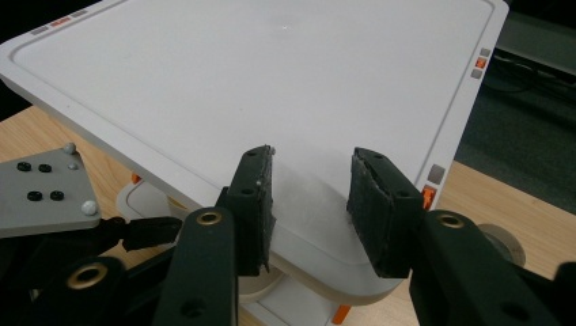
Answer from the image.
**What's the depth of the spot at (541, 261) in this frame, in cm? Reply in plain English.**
Roughly 27.3cm from the viewpoint.

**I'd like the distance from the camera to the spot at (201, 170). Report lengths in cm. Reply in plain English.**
Maybe 12.1cm.

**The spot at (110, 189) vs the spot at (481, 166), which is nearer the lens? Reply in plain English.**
The spot at (110, 189).

